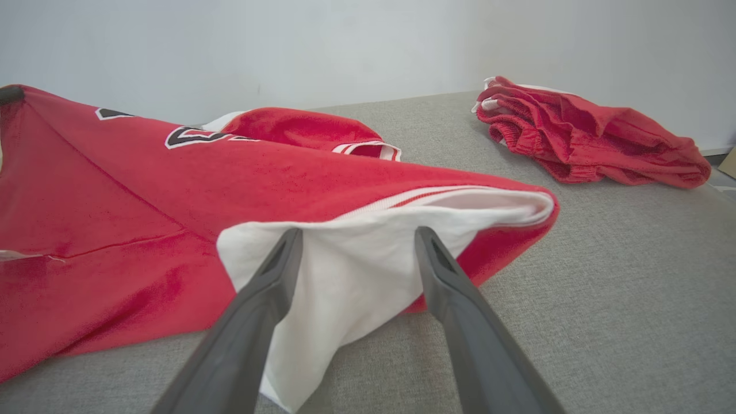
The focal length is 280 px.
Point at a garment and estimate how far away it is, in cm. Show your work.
Position in the image: (591, 141)
Endpoints: (581, 181), (599, 106)
Apparent size = √((599 − 581)² + (181 − 106)²) = 77 px
True size ≈ 5.9 cm
Depth = focal length × true size ÷ apparent size = 280 × 5.9 ÷ 77 = 21.5 cm
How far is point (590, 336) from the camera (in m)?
0.152
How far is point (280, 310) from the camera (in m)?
0.086
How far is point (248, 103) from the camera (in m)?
0.566
